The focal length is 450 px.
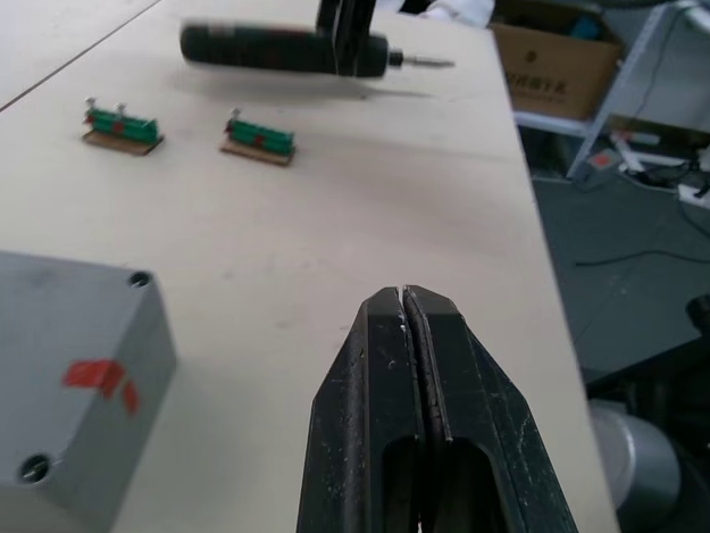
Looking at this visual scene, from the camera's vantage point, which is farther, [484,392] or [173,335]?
[173,335]

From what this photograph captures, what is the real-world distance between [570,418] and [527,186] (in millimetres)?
191

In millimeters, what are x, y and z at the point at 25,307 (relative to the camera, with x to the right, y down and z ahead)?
(-109, 13, 147)

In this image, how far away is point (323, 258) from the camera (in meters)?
0.26

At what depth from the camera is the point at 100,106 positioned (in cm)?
33.0

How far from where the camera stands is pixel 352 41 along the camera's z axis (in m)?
0.36

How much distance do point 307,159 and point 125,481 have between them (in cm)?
22.8

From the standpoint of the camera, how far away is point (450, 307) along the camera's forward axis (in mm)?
80

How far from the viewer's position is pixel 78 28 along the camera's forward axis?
0.42 metres

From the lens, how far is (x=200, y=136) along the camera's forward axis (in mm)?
322

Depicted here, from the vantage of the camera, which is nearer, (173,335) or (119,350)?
(119,350)

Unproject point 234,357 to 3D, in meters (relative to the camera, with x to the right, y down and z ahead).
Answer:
(-0.055, 0.042, 0.207)

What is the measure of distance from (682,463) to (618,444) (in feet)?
0.17

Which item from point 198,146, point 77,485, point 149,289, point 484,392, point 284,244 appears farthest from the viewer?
point 198,146

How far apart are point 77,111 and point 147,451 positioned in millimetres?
265

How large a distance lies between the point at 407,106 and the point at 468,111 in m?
0.06

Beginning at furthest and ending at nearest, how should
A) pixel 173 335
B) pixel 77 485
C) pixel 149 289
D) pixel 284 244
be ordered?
pixel 284 244 → pixel 173 335 → pixel 149 289 → pixel 77 485

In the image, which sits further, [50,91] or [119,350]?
[50,91]

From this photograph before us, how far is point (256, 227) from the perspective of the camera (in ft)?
0.88

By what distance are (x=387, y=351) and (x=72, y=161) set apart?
295 mm

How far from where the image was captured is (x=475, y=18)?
0.86 metres

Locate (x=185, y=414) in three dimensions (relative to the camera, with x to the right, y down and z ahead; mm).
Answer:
(-70, 61, 186)

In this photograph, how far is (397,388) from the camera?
6.4 cm
